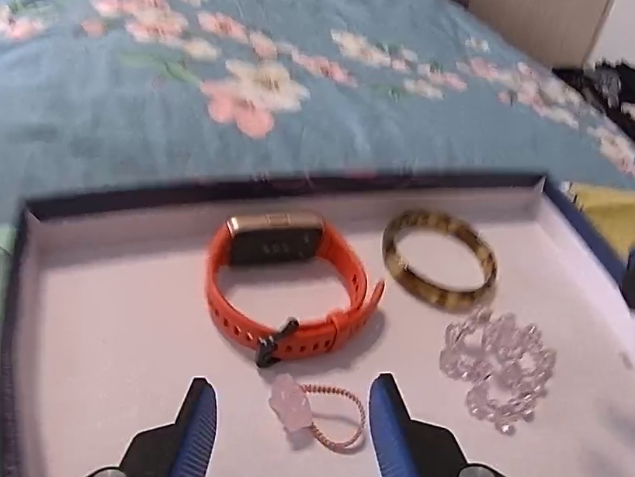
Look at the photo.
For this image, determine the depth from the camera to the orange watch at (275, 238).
About 201 millimeters.
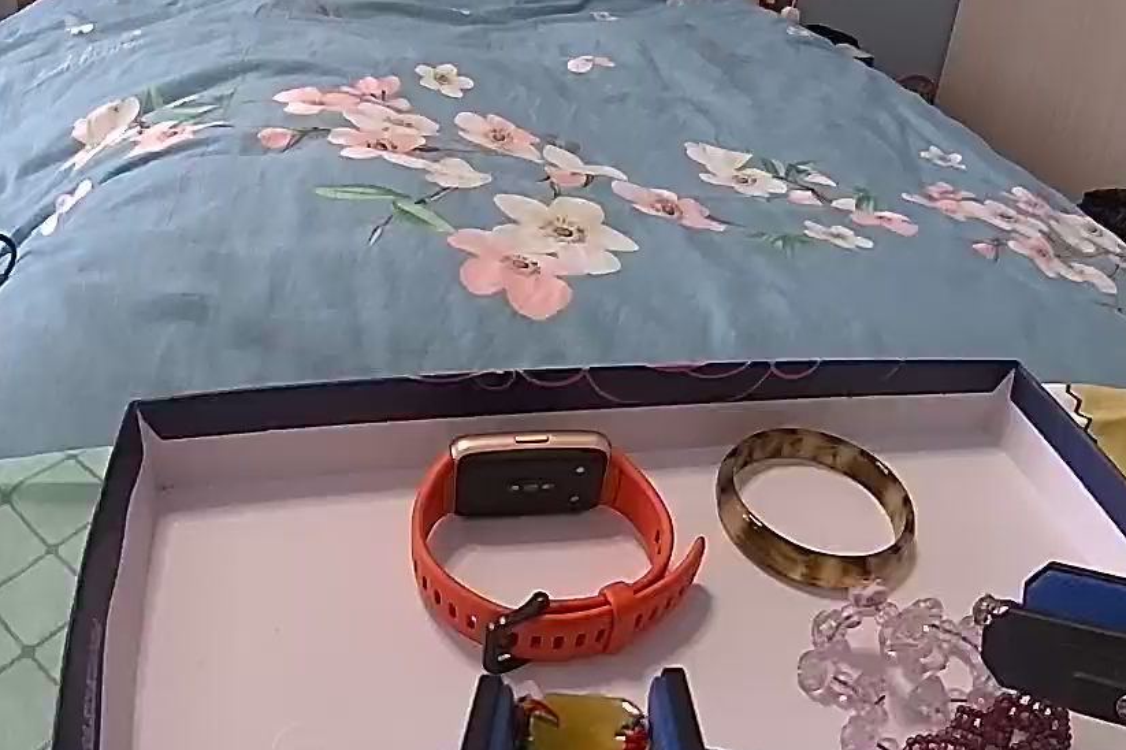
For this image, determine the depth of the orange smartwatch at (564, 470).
About 223 millimeters.
